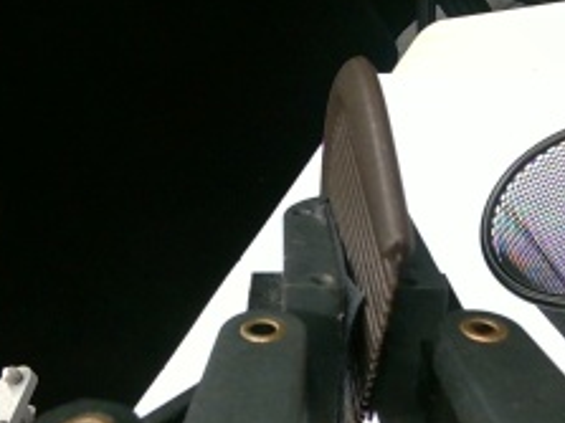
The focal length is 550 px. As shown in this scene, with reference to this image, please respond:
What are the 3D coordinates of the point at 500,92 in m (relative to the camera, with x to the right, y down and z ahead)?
(0.174, -0.095, 0.434)

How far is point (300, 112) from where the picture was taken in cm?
142.5

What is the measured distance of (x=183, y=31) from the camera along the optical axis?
120.5 cm

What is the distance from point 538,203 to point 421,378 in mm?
204

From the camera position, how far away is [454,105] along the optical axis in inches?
18.30

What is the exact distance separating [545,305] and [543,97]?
0.819 feet

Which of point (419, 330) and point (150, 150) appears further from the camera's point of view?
point (150, 150)

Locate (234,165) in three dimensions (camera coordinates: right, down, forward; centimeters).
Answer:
(-11.5, -11.0, 133.0)

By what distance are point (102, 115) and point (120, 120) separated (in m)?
0.04

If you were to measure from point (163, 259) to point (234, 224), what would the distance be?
0.20 m

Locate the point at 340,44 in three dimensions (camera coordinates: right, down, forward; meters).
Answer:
(0.157, -0.449, 1.472)

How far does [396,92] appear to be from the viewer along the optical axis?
0.54 metres

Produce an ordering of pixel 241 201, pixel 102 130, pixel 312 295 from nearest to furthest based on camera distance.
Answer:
1. pixel 312 295
2. pixel 102 130
3. pixel 241 201

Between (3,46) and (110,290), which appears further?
(110,290)

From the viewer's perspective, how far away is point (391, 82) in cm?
55.4

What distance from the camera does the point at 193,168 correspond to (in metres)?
1.27

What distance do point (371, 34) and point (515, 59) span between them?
44.06 inches

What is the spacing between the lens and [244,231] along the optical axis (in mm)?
1373

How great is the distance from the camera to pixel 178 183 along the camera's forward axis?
1249 millimetres

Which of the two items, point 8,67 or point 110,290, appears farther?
point 110,290

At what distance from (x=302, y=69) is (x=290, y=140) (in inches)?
7.25

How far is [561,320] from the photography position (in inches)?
8.64

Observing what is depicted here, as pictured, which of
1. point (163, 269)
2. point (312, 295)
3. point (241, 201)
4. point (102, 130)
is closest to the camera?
point (312, 295)
